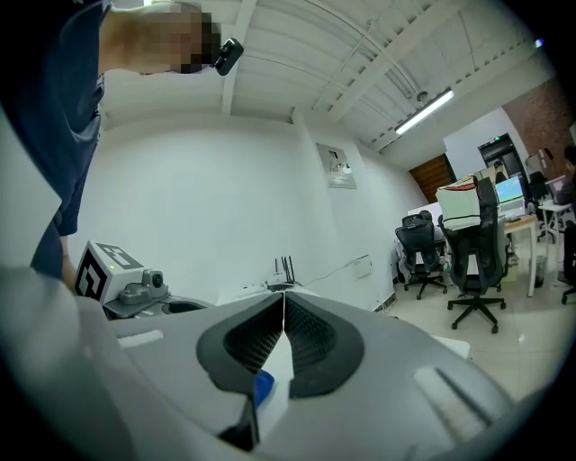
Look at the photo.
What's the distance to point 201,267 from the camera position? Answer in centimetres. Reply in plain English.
From where the picture was taken, point 201,267 is about 95.3 centimetres away.
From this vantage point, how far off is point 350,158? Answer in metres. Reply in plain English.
Point 350,158 lies at roughly 1.632 metres from the camera.
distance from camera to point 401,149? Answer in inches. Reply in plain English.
The estimated depth of point 401,149 from the camera is 90.7 inches.
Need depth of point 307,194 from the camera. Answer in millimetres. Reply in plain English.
The distance between the lens and point 307,194 is 1480 millimetres.
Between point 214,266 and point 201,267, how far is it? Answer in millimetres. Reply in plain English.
Point 201,267 and point 214,266 sit about 109 millimetres from each other.
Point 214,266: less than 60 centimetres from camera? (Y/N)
N
